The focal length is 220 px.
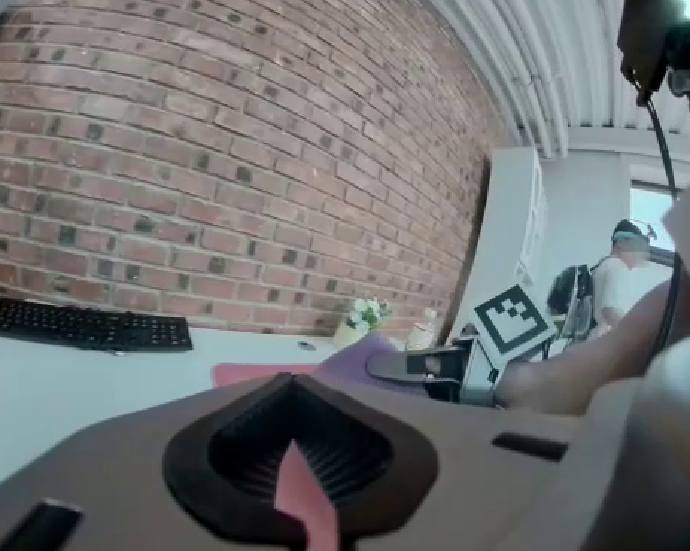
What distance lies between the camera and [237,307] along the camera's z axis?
1.801 ft

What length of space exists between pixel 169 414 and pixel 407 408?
87mm

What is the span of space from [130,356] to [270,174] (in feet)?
1.685

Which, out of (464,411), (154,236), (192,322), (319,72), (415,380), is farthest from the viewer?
(319,72)

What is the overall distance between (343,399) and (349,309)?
74.1 centimetres

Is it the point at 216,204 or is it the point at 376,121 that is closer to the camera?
the point at 216,204

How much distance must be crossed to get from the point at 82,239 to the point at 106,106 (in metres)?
0.301

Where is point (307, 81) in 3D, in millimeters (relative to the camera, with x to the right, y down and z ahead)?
(-76, -547, 507)

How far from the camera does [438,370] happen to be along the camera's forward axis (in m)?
0.214

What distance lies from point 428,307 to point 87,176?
141.8 centimetres

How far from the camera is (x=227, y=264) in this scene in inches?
19.83

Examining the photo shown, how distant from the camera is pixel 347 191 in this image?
68.6 cm

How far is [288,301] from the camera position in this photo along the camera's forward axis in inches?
25.49

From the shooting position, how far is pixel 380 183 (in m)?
0.769

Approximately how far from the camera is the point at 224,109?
1.310 feet

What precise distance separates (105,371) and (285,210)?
53.3 cm

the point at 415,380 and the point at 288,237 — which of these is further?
the point at 288,237

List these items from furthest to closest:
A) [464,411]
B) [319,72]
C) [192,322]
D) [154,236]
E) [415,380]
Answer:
[319,72] → [192,322] → [154,236] → [415,380] → [464,411]

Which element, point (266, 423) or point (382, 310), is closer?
point (266, 423)

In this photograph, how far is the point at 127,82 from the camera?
0.239 meters

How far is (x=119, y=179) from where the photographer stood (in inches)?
11.68

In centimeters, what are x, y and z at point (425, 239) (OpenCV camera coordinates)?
(36.8, -16.2, 102.7)

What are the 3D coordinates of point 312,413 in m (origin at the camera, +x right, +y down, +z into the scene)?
(-0.012, 0.061, 0.090)
